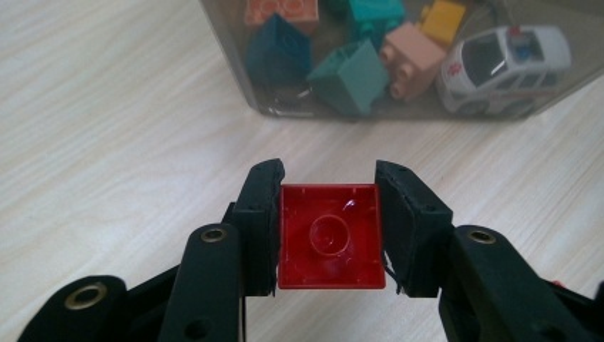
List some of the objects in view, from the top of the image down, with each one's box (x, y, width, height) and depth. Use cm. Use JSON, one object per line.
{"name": "dark blue toy block", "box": [245, 14, 67, 72], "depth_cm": 14.3}
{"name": "white toy car", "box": [436, 26, 135, 89], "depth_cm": 16.7}
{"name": "teal toy block", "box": [306, 40, 83, 75], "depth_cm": 16.0}

